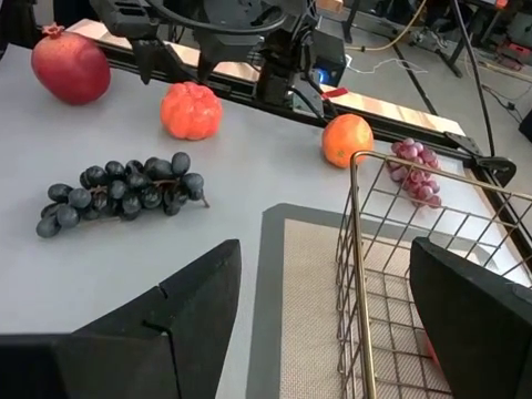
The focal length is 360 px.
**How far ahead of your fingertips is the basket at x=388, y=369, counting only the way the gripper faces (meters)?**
Roughly 0.136 m.

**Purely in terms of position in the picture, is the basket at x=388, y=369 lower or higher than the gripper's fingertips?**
Lower.

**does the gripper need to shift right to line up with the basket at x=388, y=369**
yep

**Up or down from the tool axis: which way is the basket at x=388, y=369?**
Down.

